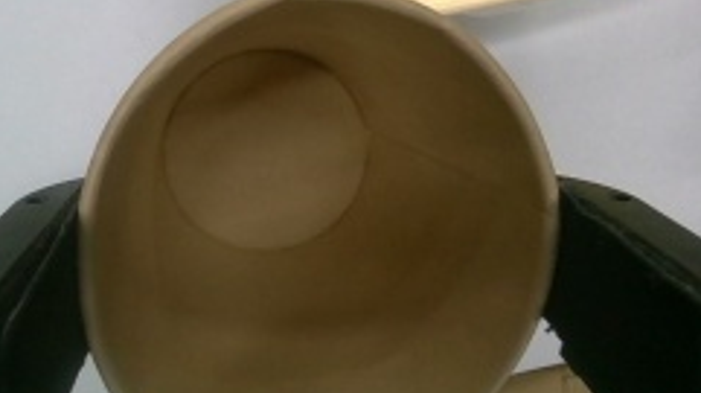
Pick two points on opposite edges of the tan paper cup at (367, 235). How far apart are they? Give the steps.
Actual span: about 6.8 cm
Edge pixels: (82, 235), (554, 235)
Span in pixels = 554 - 82 = 472 px
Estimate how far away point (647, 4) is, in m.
0.367
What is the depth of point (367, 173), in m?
0.172
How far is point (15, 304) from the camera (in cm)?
6.9
